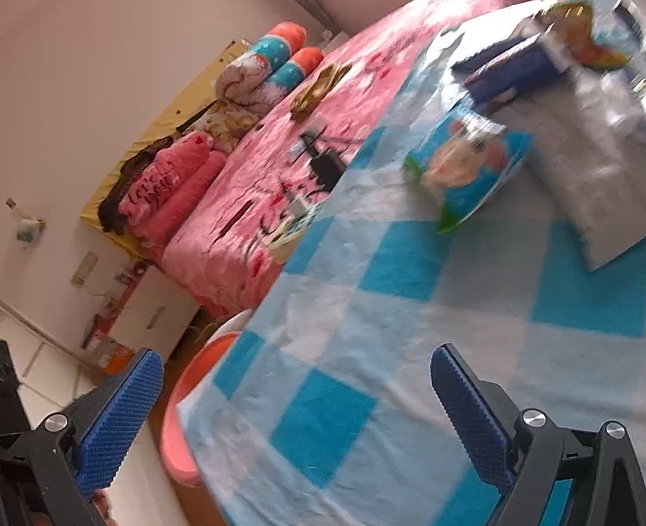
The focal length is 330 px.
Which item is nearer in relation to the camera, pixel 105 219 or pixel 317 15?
pixel 105 219

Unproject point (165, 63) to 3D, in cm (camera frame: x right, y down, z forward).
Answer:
(-118.6, -154.5, 202.9)

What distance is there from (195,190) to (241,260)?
117.1 cm

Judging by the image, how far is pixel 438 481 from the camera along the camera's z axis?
0.358ft

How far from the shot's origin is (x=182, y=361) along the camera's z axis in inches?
68.01

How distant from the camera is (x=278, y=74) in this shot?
1.862m

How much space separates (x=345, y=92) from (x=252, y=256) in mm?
634

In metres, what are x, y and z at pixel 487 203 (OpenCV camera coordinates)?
(0.097, -0.035, 0.178)

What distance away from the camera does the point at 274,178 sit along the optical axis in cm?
92.6

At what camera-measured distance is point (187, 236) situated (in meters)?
1.342

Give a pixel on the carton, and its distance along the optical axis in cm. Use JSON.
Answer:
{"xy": [509, 66], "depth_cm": 15.5}

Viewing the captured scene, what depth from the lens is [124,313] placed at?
1642 millimetres

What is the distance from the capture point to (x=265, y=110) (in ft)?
6.270

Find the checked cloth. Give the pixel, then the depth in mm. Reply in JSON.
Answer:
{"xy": [406, 332], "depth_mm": 169}

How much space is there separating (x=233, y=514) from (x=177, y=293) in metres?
1.852

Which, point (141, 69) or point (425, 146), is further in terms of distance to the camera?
point (141, 69)

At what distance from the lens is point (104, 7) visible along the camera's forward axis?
1648 mm

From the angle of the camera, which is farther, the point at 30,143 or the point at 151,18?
the point at 151,18

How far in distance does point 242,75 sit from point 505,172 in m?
2.042
